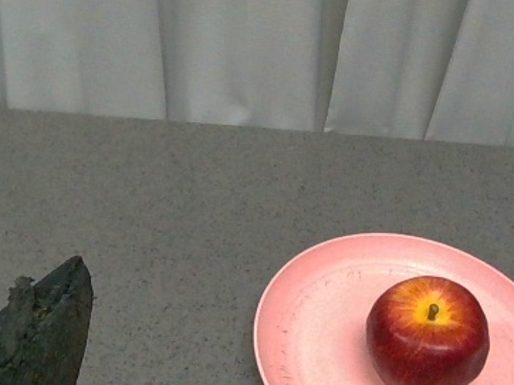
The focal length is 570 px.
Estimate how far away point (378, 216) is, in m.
0.578
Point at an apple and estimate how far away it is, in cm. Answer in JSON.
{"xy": [426, 335], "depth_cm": 35.9}
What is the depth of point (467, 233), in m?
0.566
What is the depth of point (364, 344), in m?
0.433
